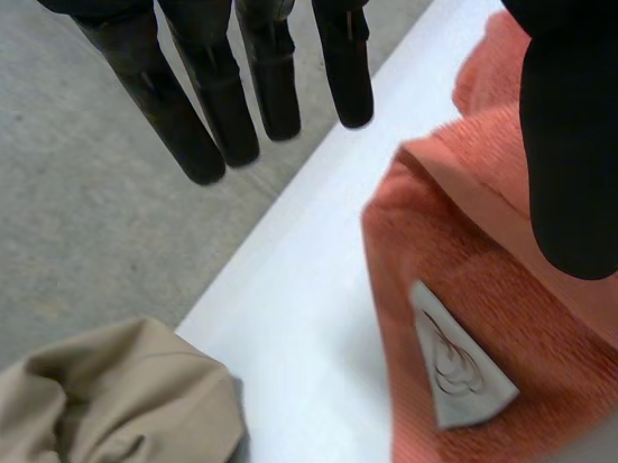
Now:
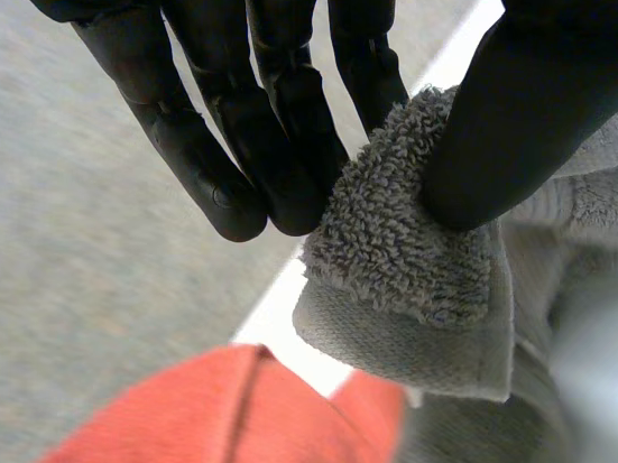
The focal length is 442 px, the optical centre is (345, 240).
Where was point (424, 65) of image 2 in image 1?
[375, 63]
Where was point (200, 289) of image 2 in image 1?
[141, 277]
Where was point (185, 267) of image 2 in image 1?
[126, 254]
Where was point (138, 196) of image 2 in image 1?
[77, 181]
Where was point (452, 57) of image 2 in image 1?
[400, 53]
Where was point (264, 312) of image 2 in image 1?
[205, 301]
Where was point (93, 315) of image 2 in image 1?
[27, 299]
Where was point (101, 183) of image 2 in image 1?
[39, 166]
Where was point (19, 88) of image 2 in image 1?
out of view
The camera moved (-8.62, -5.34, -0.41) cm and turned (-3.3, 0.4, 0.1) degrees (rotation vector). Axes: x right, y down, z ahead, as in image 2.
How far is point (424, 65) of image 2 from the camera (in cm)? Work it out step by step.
In image 1: (375, 63)
Lens distortion: small
Corrected for the turn = (375, 63) rotated by (3.3, -0.4, -0.1) degrees = (372, 33)
Parallax in x = 372 - 424 = -52 px
Pixels from centre = 372 - 345 = 27 px
Depth = (focal length * move right - pixels from centre * move ahead) / parallax = (442 * (-8.62) - 27 * (-0.41)) / (-52) = (-3810.04 - (-11.07)) / (-52) = -3798.97 / (-52) = 73.1 cm
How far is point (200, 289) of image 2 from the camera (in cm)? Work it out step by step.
In image 1: (141, 277)
Lens distortion: small
Corrected for the turn = (141, 277) rotated by (3.3, -0.4, -0.1) degrees = (138, 252)
Parallax in x = 138 - 200 = -62 px
Pixels from centre = 138 - 345 = -207 px
Depth = (focal length * move right - pixels from centre * move ahead) / parallax = (442 * (-8.62) - (-207) * (-0.41)) / (-62) = (-3810.04 - 84.87) / (-62) = -3894.91 / (-62) = 62.8 cm
